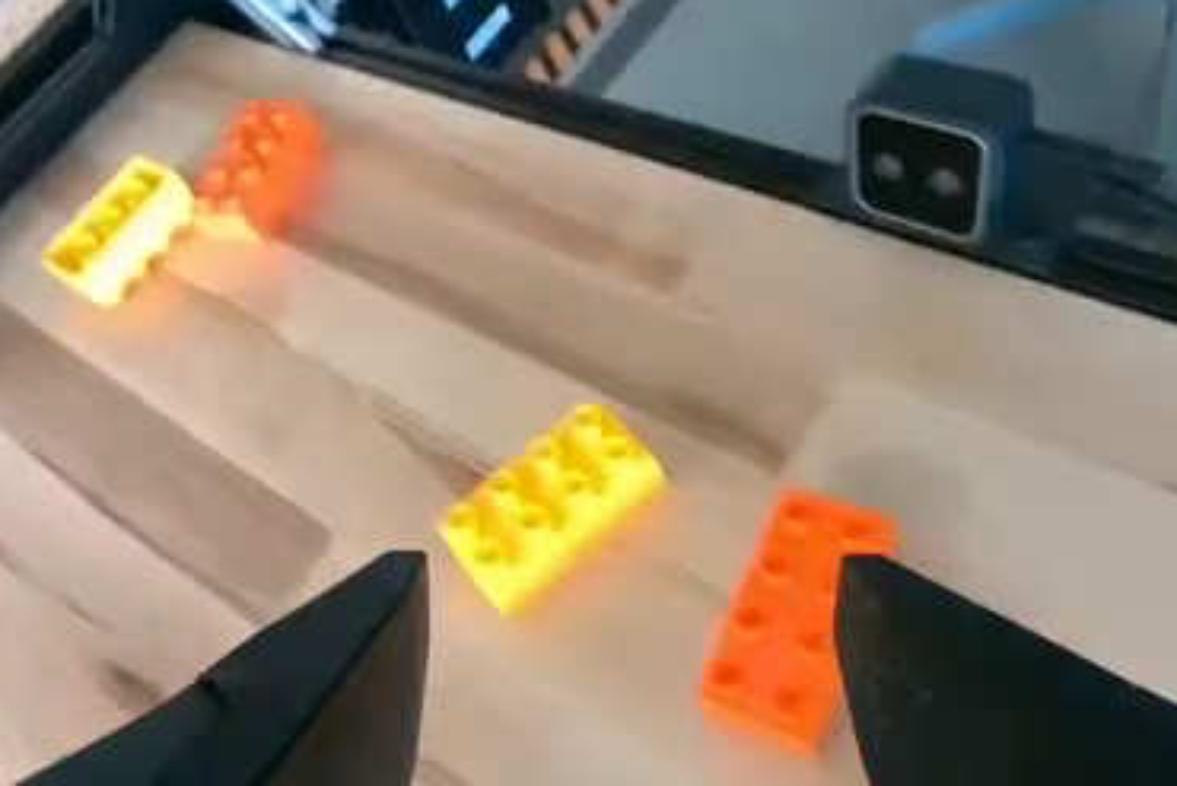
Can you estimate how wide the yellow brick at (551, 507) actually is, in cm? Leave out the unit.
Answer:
3.6
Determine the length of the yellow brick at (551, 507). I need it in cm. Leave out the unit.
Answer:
6.4
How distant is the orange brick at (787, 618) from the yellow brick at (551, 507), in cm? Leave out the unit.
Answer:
7.7
